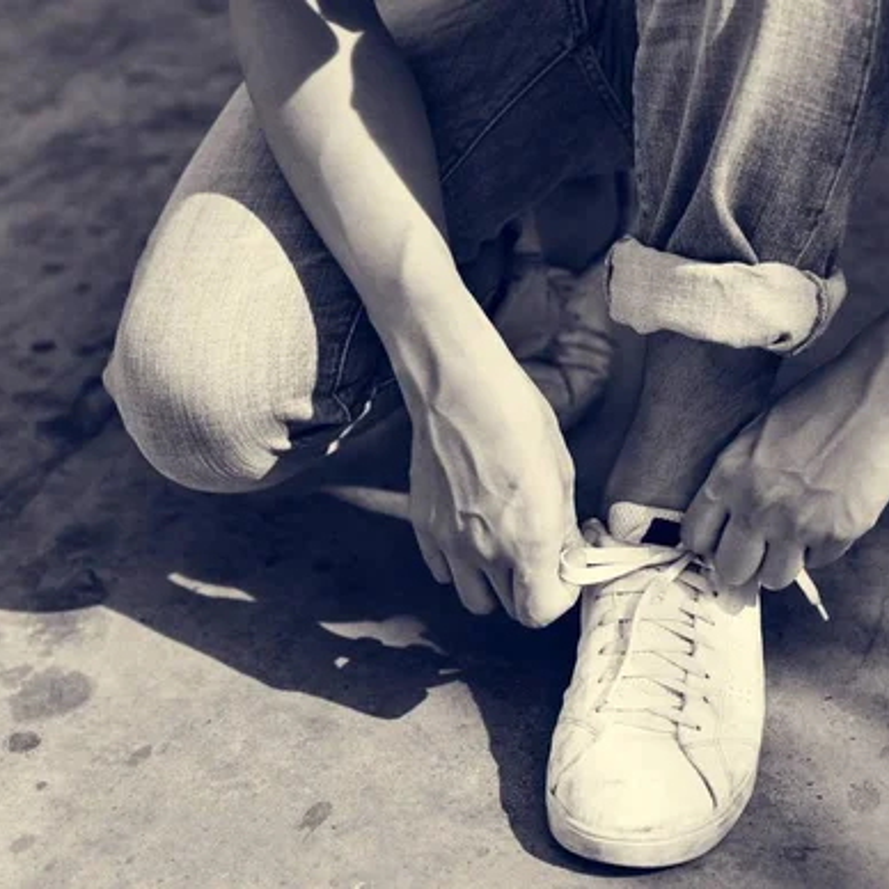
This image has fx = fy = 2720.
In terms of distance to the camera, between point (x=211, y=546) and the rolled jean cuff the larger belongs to point (x=211, y=546).
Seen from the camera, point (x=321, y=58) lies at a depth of 1.50 metres.
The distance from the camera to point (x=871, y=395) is 1.44 metres.
